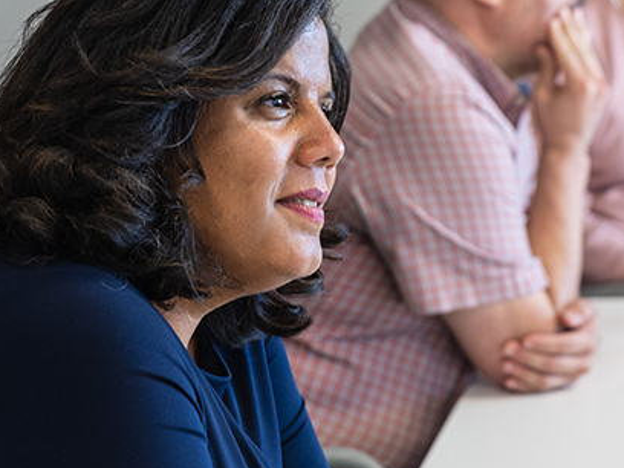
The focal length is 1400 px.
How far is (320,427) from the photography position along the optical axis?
184cm

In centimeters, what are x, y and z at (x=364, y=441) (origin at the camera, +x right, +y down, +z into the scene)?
(7, 27, 183)

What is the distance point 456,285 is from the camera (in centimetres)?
171

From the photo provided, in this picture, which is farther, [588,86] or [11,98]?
[588,86]

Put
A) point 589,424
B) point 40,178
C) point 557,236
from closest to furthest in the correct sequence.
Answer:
point 40,178 → point 589,424 → point 557,236

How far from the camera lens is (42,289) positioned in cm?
96

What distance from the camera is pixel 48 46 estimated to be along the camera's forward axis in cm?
108

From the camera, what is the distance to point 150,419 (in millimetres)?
930

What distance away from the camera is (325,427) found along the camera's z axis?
184cm

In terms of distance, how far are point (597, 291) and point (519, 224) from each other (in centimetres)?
64

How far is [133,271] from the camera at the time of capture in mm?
1043

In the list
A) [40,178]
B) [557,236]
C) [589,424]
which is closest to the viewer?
[40,178]

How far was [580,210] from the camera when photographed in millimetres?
1972

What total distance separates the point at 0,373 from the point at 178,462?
0.43 ft

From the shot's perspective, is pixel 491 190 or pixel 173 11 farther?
pixel 491 190

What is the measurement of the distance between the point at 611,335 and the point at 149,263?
1.06 metres

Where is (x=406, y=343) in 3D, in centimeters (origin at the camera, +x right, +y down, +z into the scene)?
(12, 14, 183)

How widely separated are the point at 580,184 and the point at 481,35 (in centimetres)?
26

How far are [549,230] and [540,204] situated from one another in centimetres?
6

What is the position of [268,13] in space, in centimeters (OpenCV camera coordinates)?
(-3, -17, 110)

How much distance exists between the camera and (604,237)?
2.60m

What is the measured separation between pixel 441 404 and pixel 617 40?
1338mm

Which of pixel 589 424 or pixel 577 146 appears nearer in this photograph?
pixel 589 424
